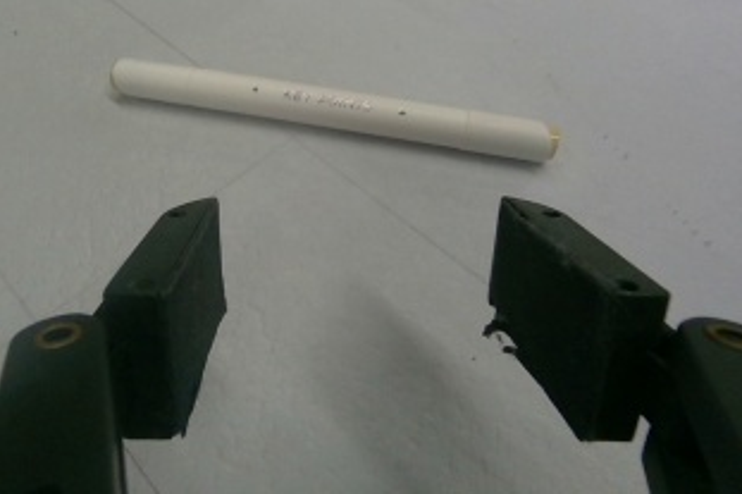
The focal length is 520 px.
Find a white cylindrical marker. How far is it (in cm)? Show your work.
Pixel: (471, 130)
Endpoints: (112, 73), (557, 144)
Size in the image = √((557 − 112)² + (144 − 73)²) = 451 px
Real size ≈ 14.5 cm
Distance = focal length × real size / size in the image = 520 × 14.5 / 451 = 16.7 cm
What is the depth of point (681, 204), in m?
0.157
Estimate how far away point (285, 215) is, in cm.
15.4
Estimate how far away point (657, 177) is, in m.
0.163
